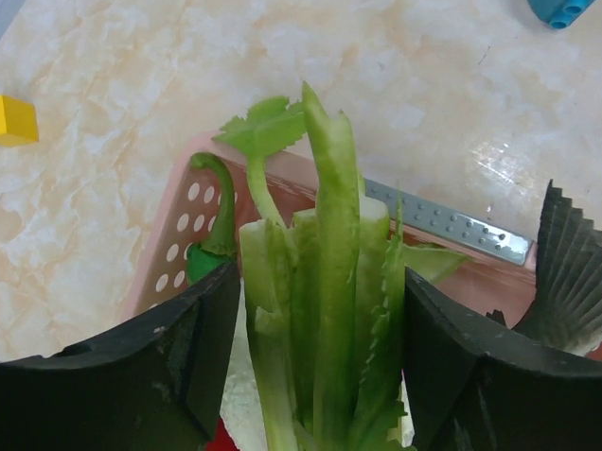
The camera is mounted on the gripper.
| fingertips to the small block at (0, 114) along approach axis | 13.3 cm |
| left or right from the jaws to the small block at (0, 114) | left |
| tool tip to the pink perforated plastic basket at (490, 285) | 13.2 cm |
